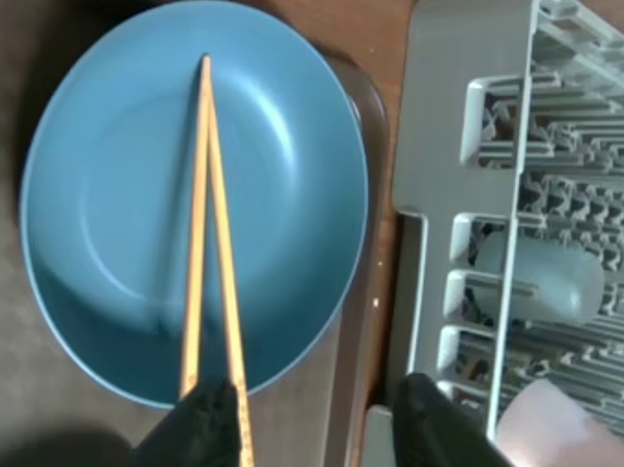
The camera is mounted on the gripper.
Query: What's the sideways correction so the jaws line up with the brown tray at (24,432)? In millimeters, please. A rough figure will do. Positive means left.
Result: 136
Query: What's the sideways correction so the jaws line up with the blue plate at (107,173)? In millimeters, please. A rough figure will do. Use signs: + is left.
Result: 102
Query: In the direction the gripper is pointing, how far off is the brown tray at (24,432)? In millimeters, please. A rough figure will do.
Result: 134
Query: Looking at this photo, what's the depth of the blue plate at (107,173)? In millimeters, please. A rough figure will do.
Result: 302
Query: Which way, up or down in the wrist camera picture, should the jaws move so they point straight at the brown tray at (24,432)?
Result: down
